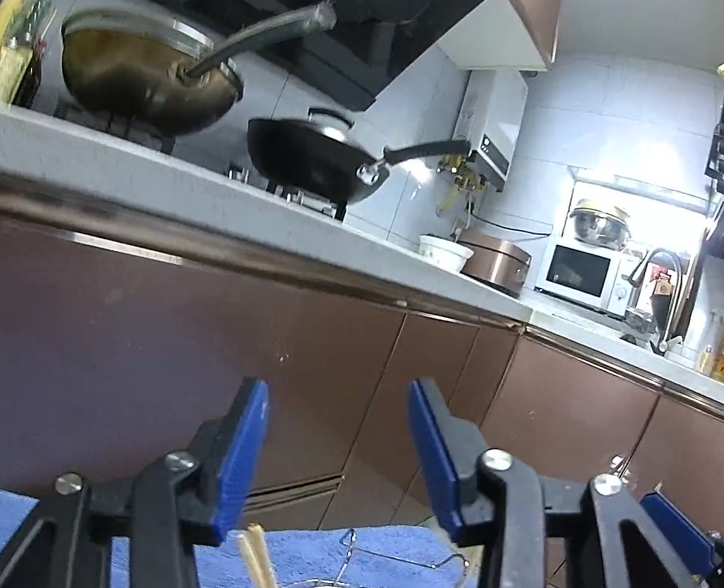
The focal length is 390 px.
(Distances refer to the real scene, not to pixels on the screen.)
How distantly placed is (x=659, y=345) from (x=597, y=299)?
0.344 m

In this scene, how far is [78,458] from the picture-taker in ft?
0.934

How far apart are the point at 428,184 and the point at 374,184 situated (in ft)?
2.545

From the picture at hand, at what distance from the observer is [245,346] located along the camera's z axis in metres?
0.396

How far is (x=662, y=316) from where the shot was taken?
1.133 meters

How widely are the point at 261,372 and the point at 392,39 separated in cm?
89.2

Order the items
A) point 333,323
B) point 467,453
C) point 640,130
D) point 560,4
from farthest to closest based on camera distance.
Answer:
point 640,130 > point 560,4 > point 333,323 > point 467,453

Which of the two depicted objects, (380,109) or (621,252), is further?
(621,252)

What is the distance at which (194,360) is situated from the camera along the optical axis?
357 millimetres

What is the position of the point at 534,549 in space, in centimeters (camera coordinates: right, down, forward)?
(3.5, 5.0, 5.8)

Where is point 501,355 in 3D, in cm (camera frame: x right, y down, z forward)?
(37.6, 16.6, 98.4)

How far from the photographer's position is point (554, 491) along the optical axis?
0.253 feet

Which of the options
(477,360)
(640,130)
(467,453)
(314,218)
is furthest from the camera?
(640,130)

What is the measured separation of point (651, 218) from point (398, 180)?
3.630 ft

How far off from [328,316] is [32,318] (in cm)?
33.0

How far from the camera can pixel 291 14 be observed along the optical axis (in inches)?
11.83

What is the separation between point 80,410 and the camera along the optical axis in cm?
27.9

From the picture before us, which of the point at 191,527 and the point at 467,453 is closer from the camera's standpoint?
the point at 191,527

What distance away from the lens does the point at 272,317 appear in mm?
411

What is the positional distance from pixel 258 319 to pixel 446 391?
52.3cm

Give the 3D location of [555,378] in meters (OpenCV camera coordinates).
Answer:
(0.530, 0.231, 0.952)

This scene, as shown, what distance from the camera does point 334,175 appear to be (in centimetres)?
70.5
